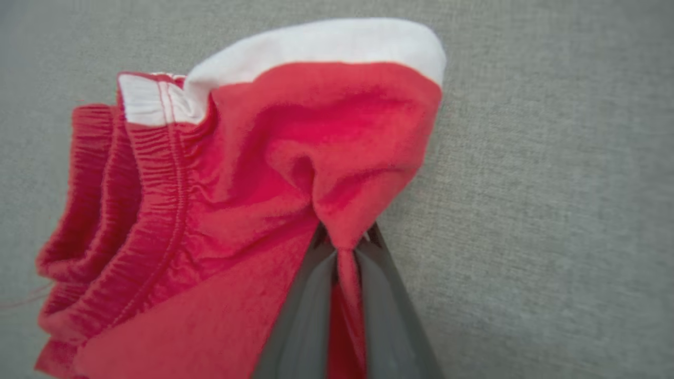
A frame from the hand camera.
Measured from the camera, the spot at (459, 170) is 11.1 cm away.
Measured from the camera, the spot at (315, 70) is 8.8 cm away.
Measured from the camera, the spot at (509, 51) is 12.2 cm away.
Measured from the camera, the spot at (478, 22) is 13.0 cm away.
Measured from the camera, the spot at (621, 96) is 10.7 cm away.
